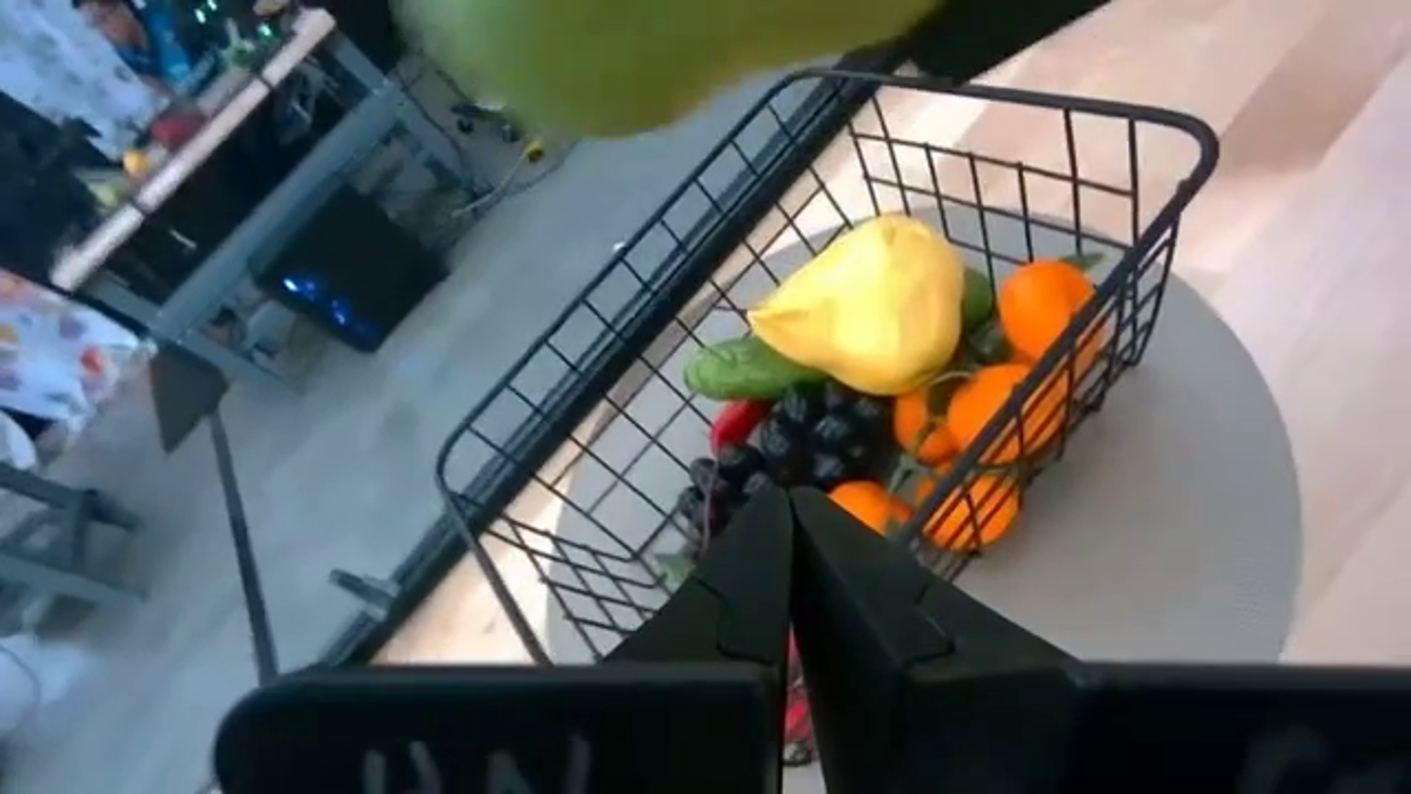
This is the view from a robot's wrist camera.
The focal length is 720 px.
1. Is the yellow fruit at (860, 316) broader than 2 in?
yes
2. In camera-relative terms, what left/right, up/down and forward/back movement carries the red pepper at (741, 415) to the position of the yellow fruit at (860, 316)?
right by 1.8 in; up by 1.7 in; back by 3.8 in
